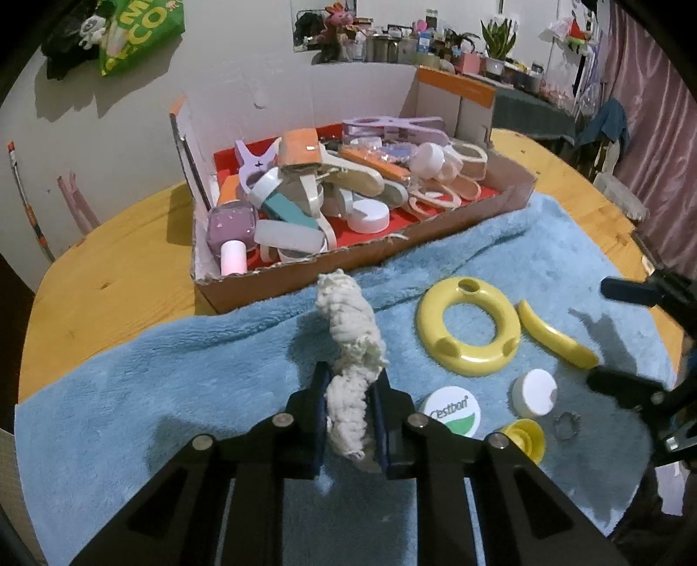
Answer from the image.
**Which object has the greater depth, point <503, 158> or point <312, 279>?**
Point <503, 158>

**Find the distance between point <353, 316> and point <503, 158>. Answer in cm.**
About 23.8 centimetres

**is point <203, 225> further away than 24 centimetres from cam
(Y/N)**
N

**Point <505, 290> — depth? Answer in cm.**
About 17.2 centimetres

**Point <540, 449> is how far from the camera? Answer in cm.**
About 10.2 centimetres

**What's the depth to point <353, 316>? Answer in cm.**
About 9.9 centimetres

